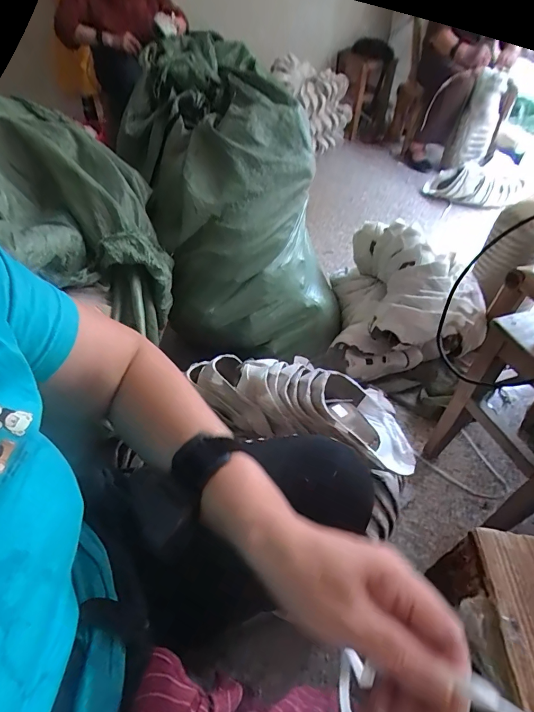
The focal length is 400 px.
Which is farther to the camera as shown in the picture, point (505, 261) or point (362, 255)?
point (505, 261)

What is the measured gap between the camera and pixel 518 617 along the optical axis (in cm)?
29.7

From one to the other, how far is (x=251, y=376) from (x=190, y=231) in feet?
1.081

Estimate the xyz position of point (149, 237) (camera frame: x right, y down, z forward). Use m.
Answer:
(-0.225, -0.227, 0.767)

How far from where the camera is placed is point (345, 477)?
1.487 ft

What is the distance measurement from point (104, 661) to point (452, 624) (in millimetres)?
228

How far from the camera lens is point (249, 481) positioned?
29.2 cm

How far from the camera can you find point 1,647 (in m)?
0.172

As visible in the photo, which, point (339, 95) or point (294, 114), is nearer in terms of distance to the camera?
point (294, 114)

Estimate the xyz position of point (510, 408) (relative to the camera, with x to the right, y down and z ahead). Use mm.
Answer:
(636, 137, 1048)

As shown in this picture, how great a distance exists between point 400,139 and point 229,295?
7.204ft

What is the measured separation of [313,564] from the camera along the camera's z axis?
23.6 centimetres

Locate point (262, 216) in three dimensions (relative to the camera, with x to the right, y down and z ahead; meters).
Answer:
(-0.009, -0.294, 0.847)

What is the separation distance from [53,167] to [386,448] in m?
0.796

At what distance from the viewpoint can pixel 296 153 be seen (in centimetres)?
86.6

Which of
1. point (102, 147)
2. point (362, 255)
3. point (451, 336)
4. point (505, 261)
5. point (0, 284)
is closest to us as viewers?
point (0, 284)

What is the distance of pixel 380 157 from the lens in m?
2.407

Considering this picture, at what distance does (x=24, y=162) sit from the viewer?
741 millimetres

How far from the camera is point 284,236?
2.978ft

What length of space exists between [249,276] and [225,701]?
726mm

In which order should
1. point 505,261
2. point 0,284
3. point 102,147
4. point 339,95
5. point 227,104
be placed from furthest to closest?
1. point 339,95
2. point 505,261
3. point 227,104
4. point 102,147
5. point 0,284

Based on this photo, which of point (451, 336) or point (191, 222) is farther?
point (451, 336)

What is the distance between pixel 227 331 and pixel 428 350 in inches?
20.66
